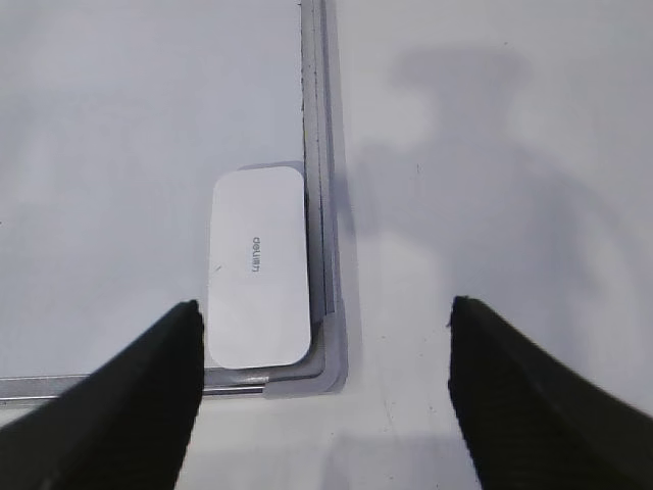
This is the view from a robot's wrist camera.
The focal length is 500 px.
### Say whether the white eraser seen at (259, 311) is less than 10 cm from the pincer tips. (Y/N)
N.

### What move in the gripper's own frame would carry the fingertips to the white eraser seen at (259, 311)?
Left by 3.5 cm, down by 9.3 cm and forward by 14.7 cm.

